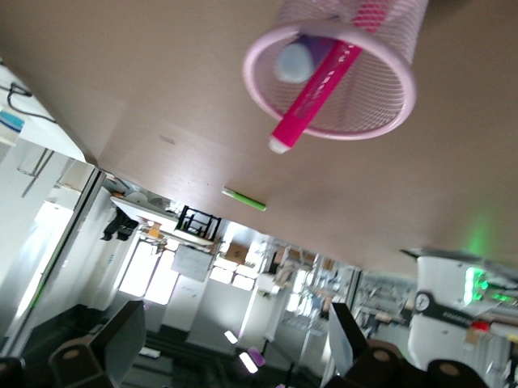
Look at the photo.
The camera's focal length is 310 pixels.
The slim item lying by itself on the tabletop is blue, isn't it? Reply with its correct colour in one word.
Green
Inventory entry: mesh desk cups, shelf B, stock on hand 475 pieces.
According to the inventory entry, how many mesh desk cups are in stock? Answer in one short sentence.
There are 475 pieces in stock.
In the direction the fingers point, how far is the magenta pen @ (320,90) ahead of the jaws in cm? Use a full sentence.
The fingertips would come level with the magenta pen @ (320,90) after a forward move of 2.7 centimeters.
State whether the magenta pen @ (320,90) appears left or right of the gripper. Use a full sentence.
Horizontally, the magenta pen @ (320,90) is offset from the gripper to the right.
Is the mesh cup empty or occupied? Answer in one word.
Occupied
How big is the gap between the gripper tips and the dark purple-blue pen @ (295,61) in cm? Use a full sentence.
Measured at the fingertips, my distance to the dark purple-blue pen @ (295,61) is 13.1 centimeters.
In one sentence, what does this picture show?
An upside-down view of a tabletop with a pink mesh cup of pens and a green stick-like item, with a cluttered workspace in the background and dark gripper jaws at the edge.
